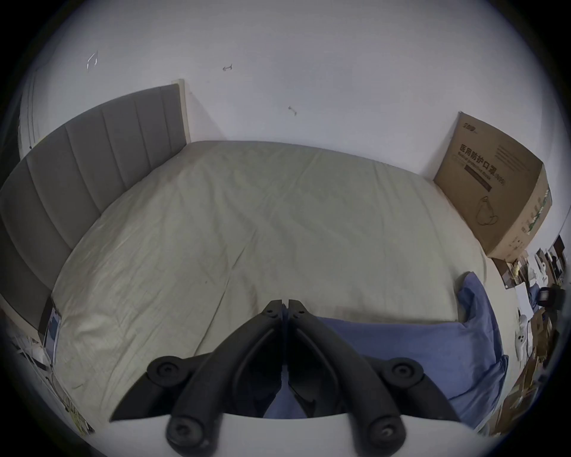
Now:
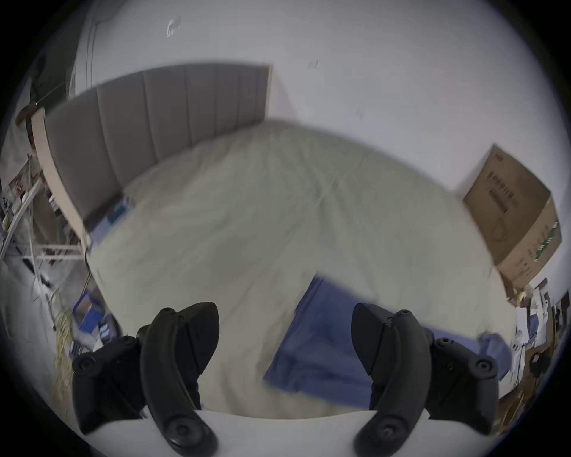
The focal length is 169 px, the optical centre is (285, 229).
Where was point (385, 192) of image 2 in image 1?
[338, 222]
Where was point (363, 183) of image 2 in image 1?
[302, 218]
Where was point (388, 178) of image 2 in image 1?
[341, 192]
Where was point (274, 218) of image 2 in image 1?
[168, 337]
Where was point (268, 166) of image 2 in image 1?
[164, 233]
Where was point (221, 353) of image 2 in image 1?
out of view
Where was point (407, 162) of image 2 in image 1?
[362, 154]
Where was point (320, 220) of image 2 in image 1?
[228, 327]
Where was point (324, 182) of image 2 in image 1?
[238, 241]
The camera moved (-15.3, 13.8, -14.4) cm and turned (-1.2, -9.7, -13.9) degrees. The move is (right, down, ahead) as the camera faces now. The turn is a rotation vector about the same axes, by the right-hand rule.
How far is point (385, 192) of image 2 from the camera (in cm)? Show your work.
In image 1: (338, 222)
Lens distortion: too large to triangulate
Depth by eye ≈ 50.2 cm
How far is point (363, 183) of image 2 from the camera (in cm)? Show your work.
In image 1: (302, 218)
Lens distortion: too large to triangulate
Depth by eye ≈ 51.5 cm
